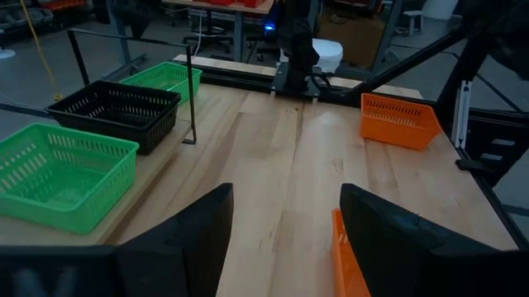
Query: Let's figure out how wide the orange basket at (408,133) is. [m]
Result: 0.149 meters
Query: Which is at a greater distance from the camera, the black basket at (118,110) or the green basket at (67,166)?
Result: the black basket
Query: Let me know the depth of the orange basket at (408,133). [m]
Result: 0.531 meters
